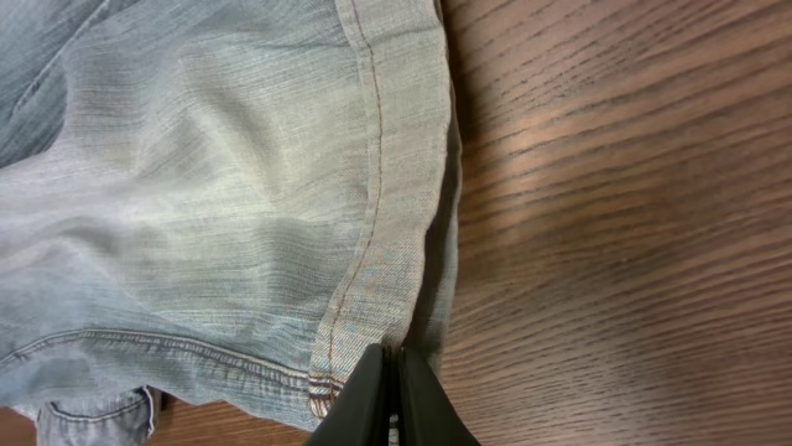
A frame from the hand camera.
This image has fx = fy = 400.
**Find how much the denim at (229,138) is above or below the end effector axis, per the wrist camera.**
Just 21 mm up.

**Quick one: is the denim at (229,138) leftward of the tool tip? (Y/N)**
Y

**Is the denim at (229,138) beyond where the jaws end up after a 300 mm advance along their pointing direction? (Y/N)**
N

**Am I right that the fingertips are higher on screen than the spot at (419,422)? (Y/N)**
Y.

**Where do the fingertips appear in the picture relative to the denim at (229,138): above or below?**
The fingertips appear below the denim at (229,138) in the picture.

